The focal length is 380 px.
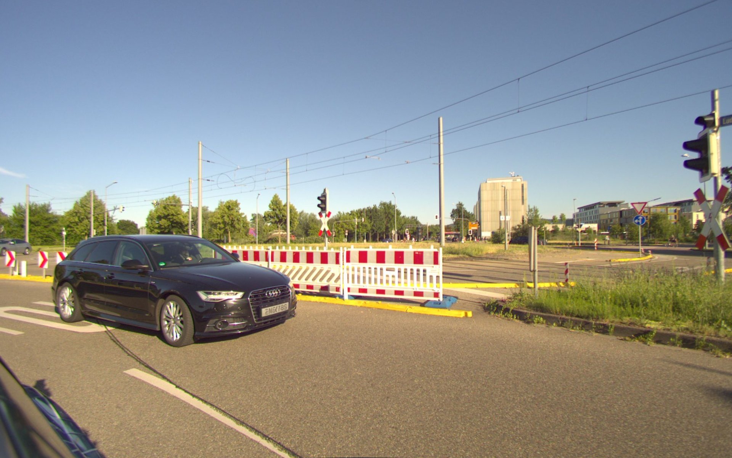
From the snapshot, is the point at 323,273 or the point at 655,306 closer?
the point at 655,306

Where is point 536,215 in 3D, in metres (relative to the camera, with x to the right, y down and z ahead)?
(33.50, -2.35, 72.25)

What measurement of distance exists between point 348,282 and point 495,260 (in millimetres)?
9952

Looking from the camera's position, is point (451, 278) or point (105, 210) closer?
point (451, 278)

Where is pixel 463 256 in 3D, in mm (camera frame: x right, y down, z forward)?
(5433, 1468, 19950)

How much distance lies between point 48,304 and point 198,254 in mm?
2612

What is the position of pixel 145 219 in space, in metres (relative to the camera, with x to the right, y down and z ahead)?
(-41.45, -1.59, 73.18)

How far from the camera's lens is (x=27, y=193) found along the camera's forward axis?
163 feet

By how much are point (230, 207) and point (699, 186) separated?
74.2 m

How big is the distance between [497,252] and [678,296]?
1682cm

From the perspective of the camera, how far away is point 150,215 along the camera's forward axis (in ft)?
242

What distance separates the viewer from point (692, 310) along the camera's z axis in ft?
16.8

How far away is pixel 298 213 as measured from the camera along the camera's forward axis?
262ft

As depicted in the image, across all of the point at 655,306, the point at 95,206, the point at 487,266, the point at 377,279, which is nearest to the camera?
the point at 655,306

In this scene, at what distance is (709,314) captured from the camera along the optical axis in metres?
4.93

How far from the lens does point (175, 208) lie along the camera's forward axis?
222 ft

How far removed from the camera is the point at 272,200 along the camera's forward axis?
259ft

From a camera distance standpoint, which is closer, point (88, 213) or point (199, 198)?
point (199, 198)

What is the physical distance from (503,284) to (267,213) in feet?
238

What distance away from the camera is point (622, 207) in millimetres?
23216

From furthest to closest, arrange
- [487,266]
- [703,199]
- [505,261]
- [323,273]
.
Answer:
[505,261] > [487,266] > [323,273] > [703,199]

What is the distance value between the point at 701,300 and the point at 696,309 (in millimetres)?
136

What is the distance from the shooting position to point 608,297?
588 cm
